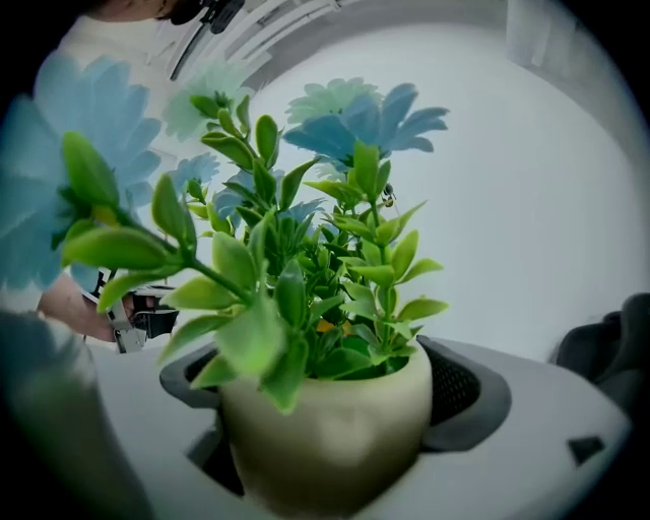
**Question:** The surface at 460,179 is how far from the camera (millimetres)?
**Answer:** About 237 millimetres

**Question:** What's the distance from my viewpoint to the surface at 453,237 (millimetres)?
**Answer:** About 248 millimetres

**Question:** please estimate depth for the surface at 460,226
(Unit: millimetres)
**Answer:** About 241 millimetres

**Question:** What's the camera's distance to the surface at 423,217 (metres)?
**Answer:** About 0.281 metres

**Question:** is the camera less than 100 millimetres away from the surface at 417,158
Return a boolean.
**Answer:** False

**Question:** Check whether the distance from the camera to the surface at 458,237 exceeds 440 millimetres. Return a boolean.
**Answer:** False

